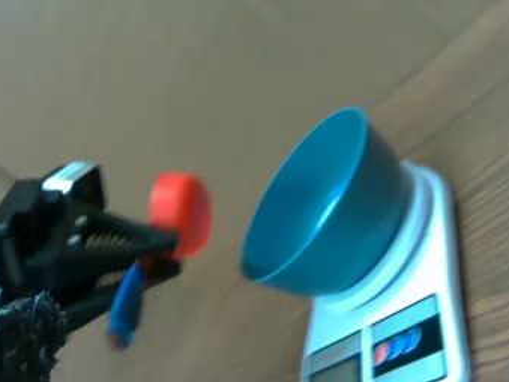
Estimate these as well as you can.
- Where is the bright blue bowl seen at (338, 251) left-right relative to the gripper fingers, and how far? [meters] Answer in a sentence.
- The lateral offset of the bright blue bowl seen at (338, 251) from the gripper fingertips is 0.026m to the right.
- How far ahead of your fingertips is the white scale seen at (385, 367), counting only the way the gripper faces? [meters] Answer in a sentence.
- Along the gripper's pointing direction, the white scale seen at (385, 367) lies ahead of the fingertips by 0.163m.
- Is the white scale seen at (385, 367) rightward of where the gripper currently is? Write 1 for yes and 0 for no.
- 1
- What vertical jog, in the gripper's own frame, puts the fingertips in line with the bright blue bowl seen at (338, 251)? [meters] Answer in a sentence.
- The up/down offset of the bright blue bowl seen at (338, 251) from the tool axis, in the end effector's frame, is 0.134m down.
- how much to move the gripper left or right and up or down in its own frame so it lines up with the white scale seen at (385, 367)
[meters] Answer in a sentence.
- In the gripper's frame, pointing the fingers straight at the white scale seen at (385, 367) calls for a shift of 0.057m to the right and 0.199m down.
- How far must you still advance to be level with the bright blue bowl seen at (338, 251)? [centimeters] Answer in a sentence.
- In the gripper's forward direction, the gap from the tips to the bright blue bowl seen at (338, 251) measures 20.4cm.
